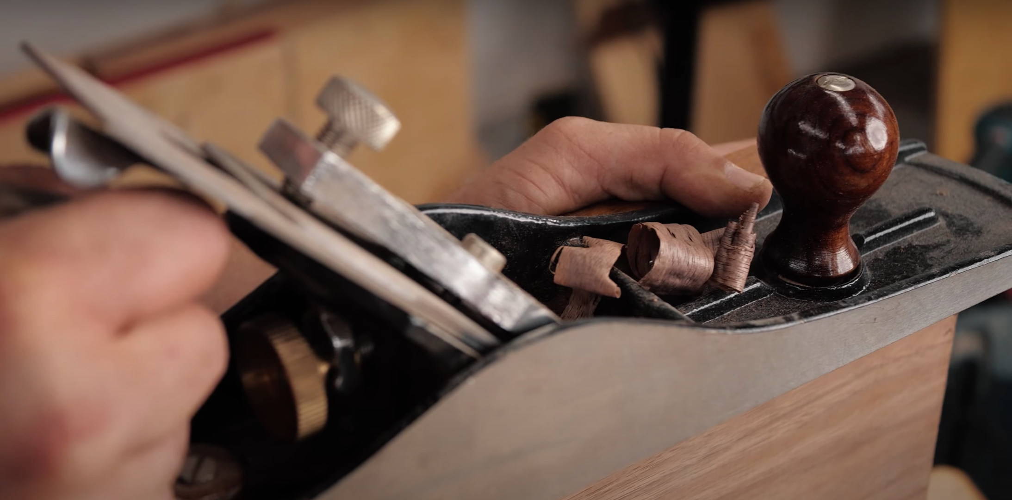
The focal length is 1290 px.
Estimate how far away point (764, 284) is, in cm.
39.5
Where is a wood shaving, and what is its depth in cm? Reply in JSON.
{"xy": [669, 257], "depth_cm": 38.0}
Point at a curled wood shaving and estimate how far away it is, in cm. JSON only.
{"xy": [736, 252], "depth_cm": 38.9}
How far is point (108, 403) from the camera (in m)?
0.278
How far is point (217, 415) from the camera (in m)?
0.363
